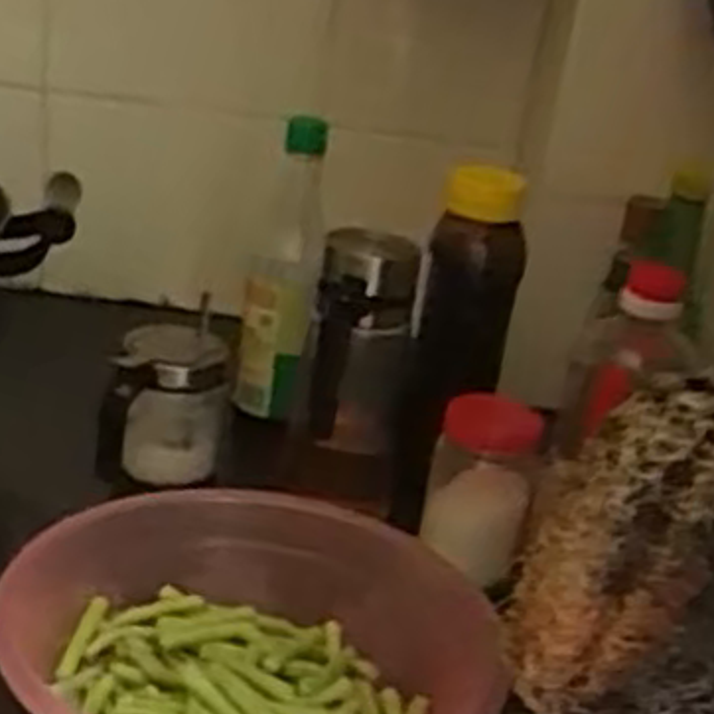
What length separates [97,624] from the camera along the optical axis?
729 mm

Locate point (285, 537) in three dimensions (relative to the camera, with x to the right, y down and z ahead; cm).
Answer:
(-4.2, 10.5, 77.0)

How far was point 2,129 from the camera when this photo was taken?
1.22 metres

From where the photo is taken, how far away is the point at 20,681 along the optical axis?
0.60 metres

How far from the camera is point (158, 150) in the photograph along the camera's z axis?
1223 mm

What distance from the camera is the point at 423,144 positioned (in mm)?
1195

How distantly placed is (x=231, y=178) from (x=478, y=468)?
1.551 ft

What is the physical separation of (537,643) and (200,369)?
1.375ft

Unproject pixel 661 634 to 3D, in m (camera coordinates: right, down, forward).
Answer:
(0.119, 0.109, 0.523)

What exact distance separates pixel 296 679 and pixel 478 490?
0.711 ft

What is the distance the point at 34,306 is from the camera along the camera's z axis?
4.152 ft

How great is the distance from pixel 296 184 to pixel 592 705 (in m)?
0.74

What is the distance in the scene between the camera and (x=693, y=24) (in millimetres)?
984

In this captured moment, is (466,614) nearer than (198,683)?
No

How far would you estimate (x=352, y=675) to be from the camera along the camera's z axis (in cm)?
72.8

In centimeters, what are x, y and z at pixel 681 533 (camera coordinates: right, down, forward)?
(12.1, 6.7, 50.5)

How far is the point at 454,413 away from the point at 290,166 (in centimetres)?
42.3

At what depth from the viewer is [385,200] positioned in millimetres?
1230

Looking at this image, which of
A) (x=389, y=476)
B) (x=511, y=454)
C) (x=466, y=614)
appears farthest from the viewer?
(x=389, y=476)

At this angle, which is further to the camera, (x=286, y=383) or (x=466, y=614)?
(x=286, y=383)

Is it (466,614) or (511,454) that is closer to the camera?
(466,614)

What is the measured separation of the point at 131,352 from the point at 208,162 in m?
0.36

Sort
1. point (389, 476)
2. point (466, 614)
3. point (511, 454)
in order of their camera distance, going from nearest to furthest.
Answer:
point (466, 614), point (511, 454), point (389, 476)
